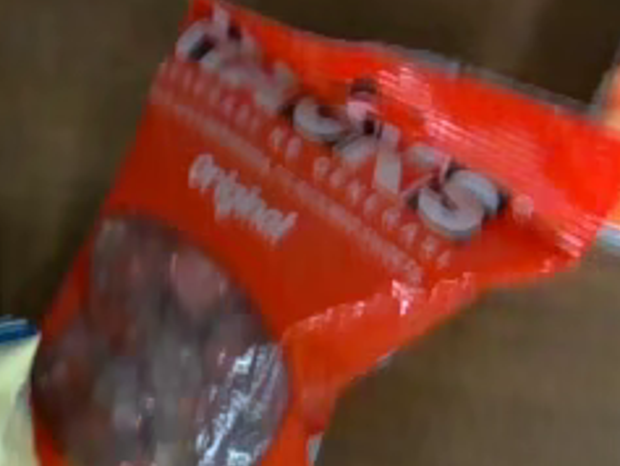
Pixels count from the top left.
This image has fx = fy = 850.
How far away from the viewer does point [440, 40] sit, in centimetres? Just the number.

23.5

Where along the depth axis is point [315, 409], counting from the camera, in centimetres? Just the number.

19.9

depth from camera for point [289, 441]
Report lengths in centimetres. Just the number.

19.2

How far does the camera sit from point [516, 244], in centimetres? Just the number.

19.0

In this picture, how far from the camera is point [506, 255], in centimetres? Just the number.

18.8

